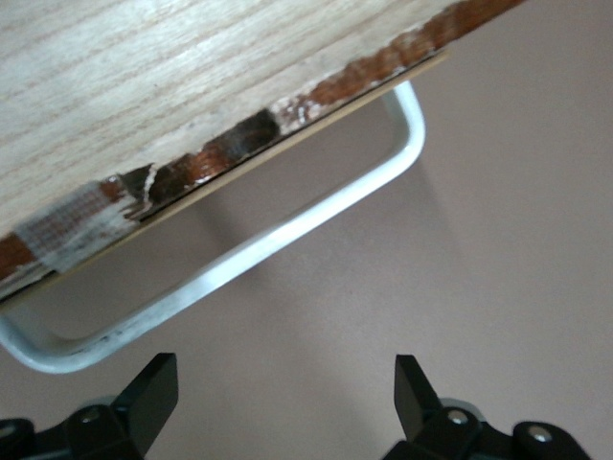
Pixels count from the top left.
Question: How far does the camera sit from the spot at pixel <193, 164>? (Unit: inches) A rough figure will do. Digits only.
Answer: 4

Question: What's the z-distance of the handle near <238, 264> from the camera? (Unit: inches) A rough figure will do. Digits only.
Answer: 5

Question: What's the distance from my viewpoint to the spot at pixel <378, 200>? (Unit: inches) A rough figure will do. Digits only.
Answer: 12

